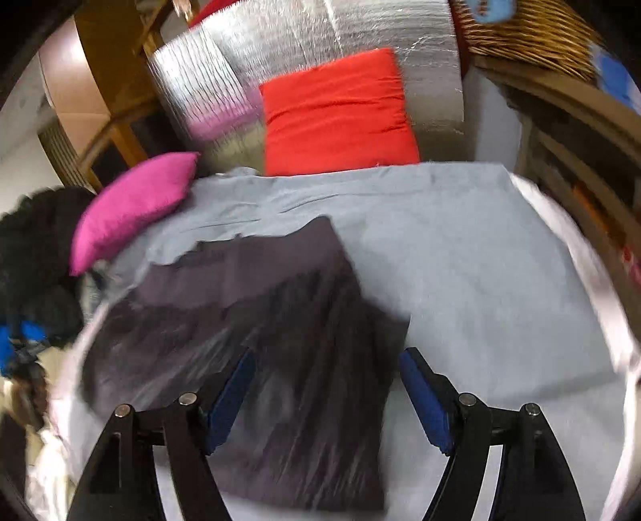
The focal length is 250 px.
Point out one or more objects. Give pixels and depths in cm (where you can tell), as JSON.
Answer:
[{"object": "silver foil panel", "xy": [380, 31]}, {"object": "red cushion", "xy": [337, 116], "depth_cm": 44.5}, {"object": "sheet", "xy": [481, 260], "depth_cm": 26.7}]

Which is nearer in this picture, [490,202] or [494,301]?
[494,301]

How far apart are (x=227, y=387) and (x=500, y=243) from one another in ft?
1.151

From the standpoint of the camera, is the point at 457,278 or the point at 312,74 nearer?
the point at 457,278

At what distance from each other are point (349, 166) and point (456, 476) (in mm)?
506

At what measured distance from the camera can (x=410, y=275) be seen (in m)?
0.283

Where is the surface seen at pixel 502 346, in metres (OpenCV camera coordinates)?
(0.183, 0.065, 0.198)

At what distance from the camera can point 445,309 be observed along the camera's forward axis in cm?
24.2

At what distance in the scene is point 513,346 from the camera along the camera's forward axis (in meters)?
0.194

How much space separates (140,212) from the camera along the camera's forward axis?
1.228 ft

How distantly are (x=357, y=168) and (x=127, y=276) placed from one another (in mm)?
599

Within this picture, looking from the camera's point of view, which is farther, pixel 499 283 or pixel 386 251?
pixel 386 251

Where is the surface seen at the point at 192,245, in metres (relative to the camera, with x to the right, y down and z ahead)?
(-0.247, -0.071, 0.413)

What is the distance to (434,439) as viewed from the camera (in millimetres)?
66

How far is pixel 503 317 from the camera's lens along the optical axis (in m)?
0.217

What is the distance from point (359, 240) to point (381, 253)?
0.131ft

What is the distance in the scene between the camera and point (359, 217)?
0.367 meters

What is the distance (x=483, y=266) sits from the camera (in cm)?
26.2
